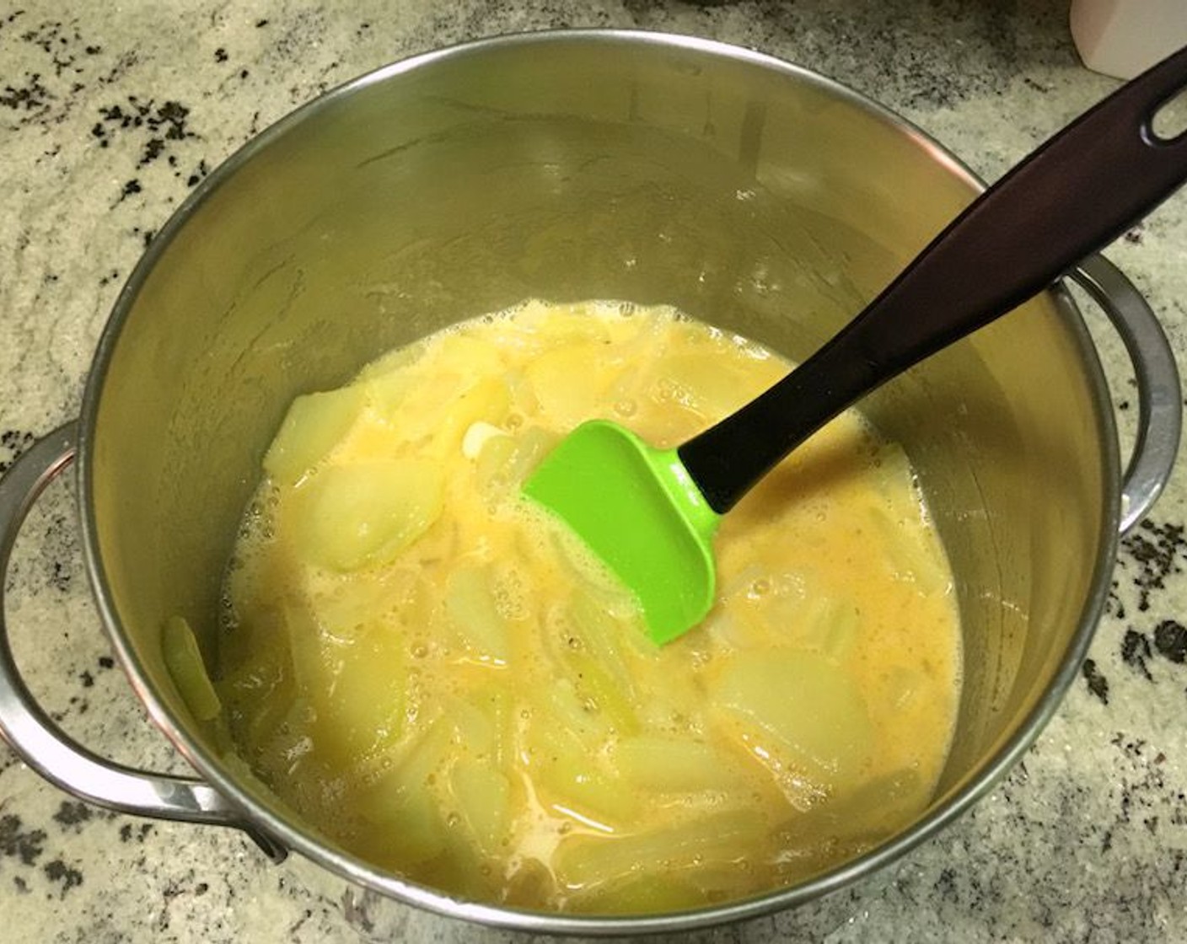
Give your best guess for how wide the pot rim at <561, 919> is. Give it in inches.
roughly 8.4 in

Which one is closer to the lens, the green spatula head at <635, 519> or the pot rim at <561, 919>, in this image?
the pot rim

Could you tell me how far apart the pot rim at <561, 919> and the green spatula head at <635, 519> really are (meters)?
roughly 0.159 m

